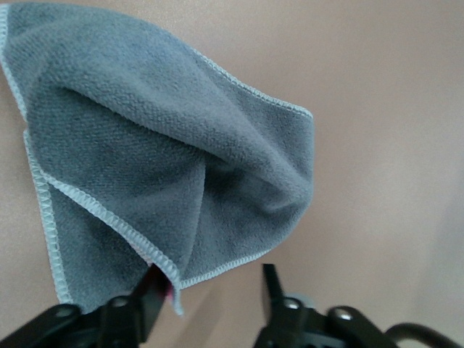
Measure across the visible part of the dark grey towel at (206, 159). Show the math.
Real span ≈ 17.9 cm
Edge pixels: (27, 157), (313, 161)
Span in pixels = √((313 - 27)² + (161 - 157)²) = 286 px
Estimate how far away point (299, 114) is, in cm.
20.8
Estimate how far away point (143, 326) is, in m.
0.122
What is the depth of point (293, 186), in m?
0.185
